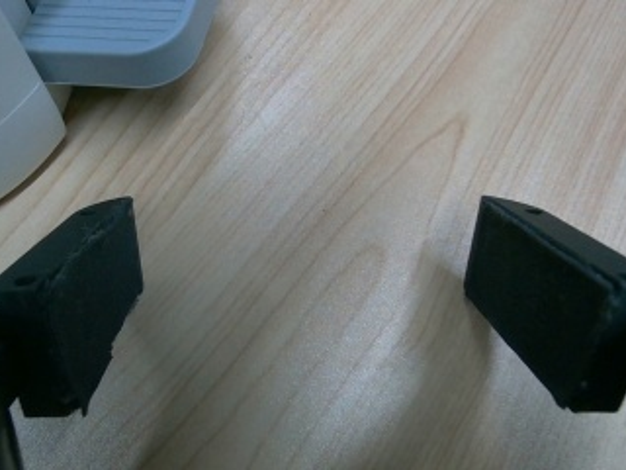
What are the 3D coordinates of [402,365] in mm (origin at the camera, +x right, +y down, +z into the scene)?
(20, 29, 98)

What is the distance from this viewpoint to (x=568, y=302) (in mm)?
71

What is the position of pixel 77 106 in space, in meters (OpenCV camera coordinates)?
(-0.070, -0.038, 0.119)

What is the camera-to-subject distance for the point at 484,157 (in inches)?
4.90

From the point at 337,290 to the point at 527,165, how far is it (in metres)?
0.067

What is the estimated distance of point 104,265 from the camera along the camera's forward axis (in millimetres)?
74

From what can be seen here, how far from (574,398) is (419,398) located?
0.032 meters

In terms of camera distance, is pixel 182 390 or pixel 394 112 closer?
pixel 182 390

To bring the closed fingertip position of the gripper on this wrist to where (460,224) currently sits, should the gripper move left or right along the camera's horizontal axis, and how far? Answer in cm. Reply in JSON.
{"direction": "right", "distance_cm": 3.8}

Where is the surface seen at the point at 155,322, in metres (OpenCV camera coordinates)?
(-0.037, 0.020, 0.096)

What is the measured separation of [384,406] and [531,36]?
0.129 metres

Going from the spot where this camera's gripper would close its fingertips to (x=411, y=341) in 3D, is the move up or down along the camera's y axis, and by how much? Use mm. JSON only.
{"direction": "down", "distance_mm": 23}

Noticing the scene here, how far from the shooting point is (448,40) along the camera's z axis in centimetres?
14.3

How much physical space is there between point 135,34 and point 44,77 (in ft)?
0.082

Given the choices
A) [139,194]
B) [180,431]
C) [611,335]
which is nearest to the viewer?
[611,335]

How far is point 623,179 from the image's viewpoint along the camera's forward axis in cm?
12.5

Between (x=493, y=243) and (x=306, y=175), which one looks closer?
(x=493, y=243)

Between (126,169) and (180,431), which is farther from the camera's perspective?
(126,169)

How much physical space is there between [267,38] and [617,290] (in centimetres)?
11.8

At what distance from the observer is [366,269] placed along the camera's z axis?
107 mm

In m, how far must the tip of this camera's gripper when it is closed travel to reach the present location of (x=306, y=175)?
0.019

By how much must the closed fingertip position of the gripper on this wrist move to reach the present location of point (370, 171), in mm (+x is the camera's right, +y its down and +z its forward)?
(16, -20, 7)

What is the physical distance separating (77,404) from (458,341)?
0.264ft

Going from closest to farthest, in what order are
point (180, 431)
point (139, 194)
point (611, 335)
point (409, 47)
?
point (611, 335), point (180, 431), point (139, 194), point (409, 47)

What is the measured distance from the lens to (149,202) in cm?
10.9

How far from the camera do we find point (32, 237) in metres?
0.102

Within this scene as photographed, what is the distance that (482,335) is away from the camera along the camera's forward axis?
0.103m
